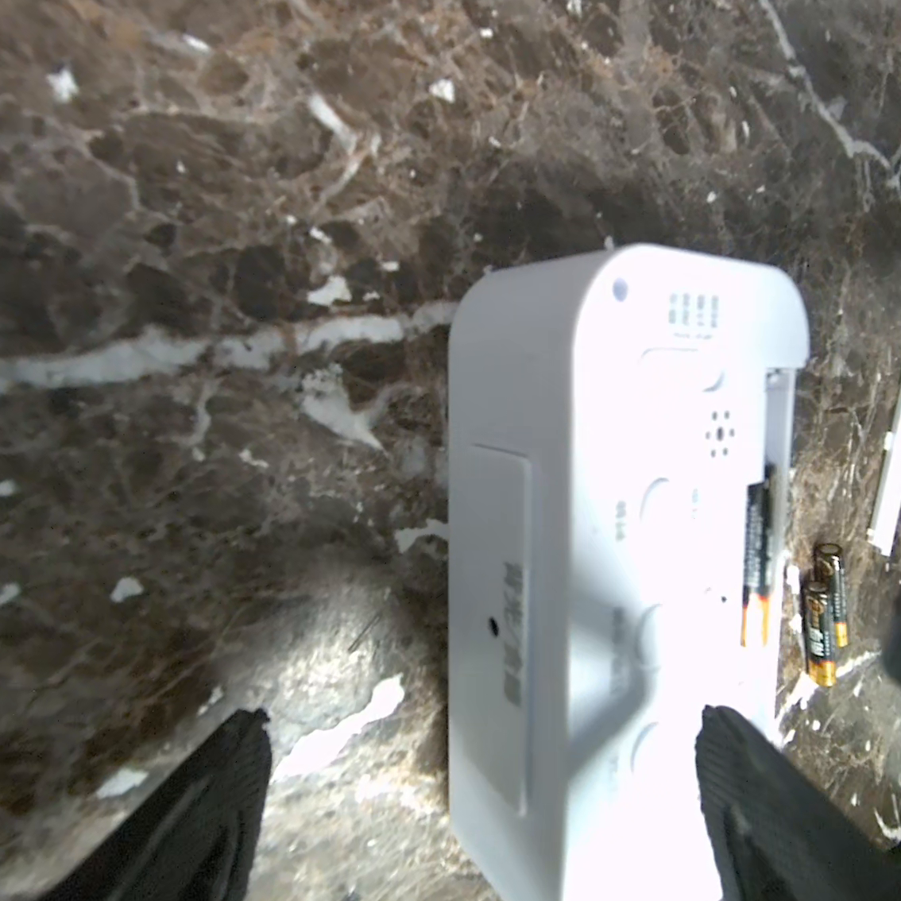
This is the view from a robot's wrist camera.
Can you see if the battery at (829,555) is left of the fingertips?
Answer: No
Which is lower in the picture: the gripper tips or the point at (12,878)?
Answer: The point at (12,878)
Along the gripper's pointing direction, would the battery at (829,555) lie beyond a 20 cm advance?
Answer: No
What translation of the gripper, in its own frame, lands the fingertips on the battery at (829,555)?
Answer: Right 15.2 cm; down 6.0 cm; forward 11.8 cm
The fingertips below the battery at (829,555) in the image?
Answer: Yes
